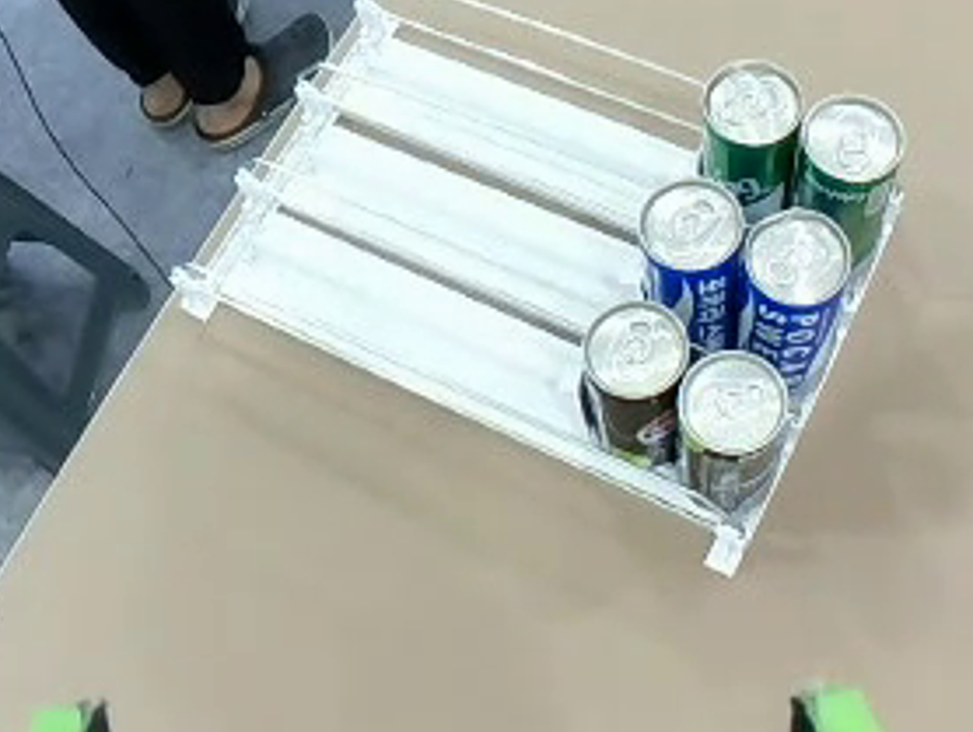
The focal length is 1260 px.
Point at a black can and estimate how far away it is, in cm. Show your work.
Pixel: (635, 344)
Opposite edges: (582, 379), (676, 387)
Size in pixels = √((676 - 582)² + (387 - 379)²) = 94 px
Actual size ≈ 4.5 cm
Depth = focal length × actual size / size in pixels = 1260 × 4.5 / 94 = 60.3 cm
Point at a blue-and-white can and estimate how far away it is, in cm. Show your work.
Pixel: (687, 222)
Opposite edges: (649, 266), (740, 266)
Size in pixels = 740 - 649 = 91 px
Actual size ≈ 4.4 cm
Depth = focal length × actual size / size in pixels = 1260 × 4.4 / 91 = 60.9 cm
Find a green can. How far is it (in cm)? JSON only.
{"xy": [852, 134], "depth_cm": 60.6}
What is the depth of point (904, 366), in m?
0.700
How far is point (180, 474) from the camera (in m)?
0.748
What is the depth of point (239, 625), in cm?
70.6
